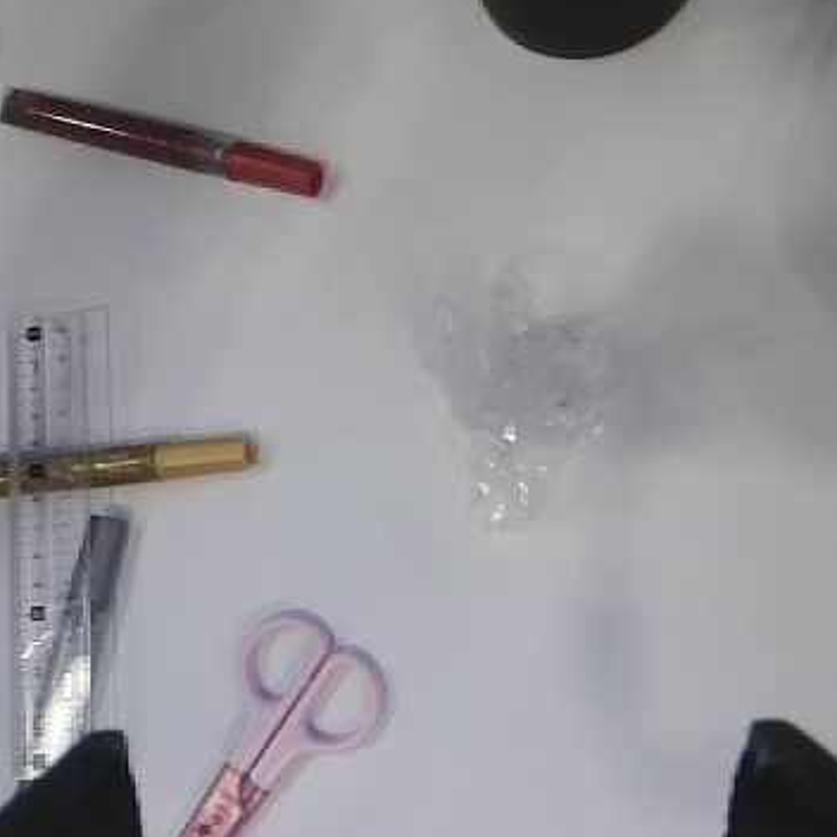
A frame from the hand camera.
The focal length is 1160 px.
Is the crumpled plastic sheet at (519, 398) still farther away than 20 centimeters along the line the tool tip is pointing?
Yep.
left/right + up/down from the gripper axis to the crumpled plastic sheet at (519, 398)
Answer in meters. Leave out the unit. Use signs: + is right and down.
[0.036, 0.053]
